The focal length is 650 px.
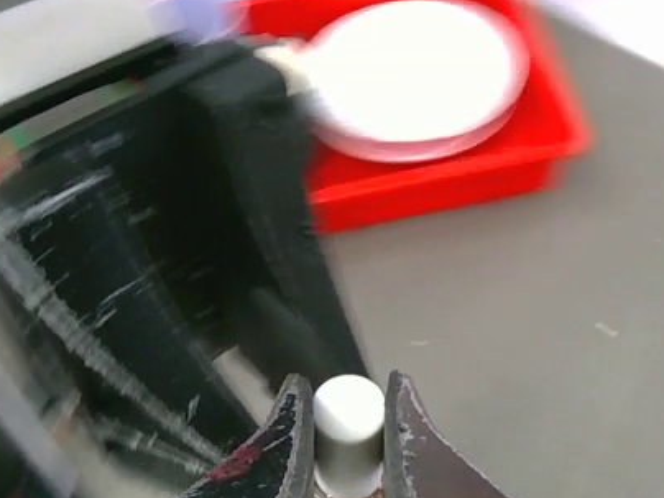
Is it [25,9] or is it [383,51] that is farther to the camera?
[383,51]

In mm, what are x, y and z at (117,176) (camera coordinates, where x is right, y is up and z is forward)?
(-46, 15, 143)

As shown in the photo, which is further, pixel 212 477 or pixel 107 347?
pixel 107 347

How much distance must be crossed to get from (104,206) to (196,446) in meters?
0.058

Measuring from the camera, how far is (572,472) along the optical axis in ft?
1.573

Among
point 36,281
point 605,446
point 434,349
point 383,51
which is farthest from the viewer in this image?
point 383,51

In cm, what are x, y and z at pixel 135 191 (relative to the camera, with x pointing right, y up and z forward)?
(-4.4, 1.3, 14.8)

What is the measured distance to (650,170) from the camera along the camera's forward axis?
62.8 cm

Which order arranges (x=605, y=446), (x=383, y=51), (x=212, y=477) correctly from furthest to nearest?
(x=383, y=51)
(x=605, y=446)
(x=212, y=477)

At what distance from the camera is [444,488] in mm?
81

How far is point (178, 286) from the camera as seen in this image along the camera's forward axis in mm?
165

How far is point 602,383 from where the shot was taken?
0.515 meters

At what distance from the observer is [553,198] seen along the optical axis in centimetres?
62.5

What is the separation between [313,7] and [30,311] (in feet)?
2.171

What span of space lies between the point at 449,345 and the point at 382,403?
1.451 feet

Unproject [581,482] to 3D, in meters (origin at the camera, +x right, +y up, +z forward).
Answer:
(0.193, -0.181, 0.475)

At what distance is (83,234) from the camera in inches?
5.29

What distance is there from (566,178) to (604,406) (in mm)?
239

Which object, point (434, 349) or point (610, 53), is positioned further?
point (610, 53)

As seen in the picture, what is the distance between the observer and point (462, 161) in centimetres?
57.8

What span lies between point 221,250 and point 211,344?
0.101 ft

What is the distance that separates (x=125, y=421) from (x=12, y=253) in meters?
0.046

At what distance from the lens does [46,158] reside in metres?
0.130
